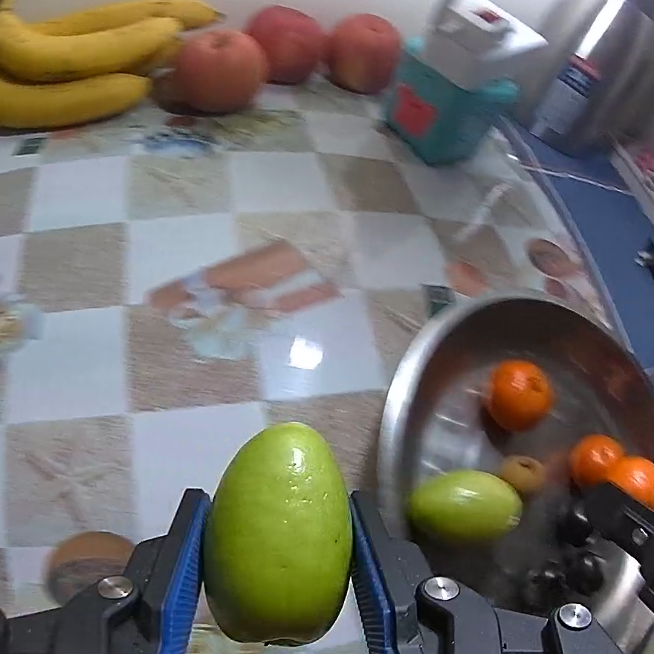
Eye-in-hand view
### Looking at the picture, what's the actual width of the green oval fruit near (278, 540)?
32 mm

### Okay, the green oval fruit near (278, 540) versus the orange near (517, 403): which one's closer to the camera?
The green oval fruit

### dist the teal box near (439, 117) to the green oval fruit near (278, 540)?
331 mm

### How far off is the teal box near (439, 117) from whoever took this picture?
288 mm

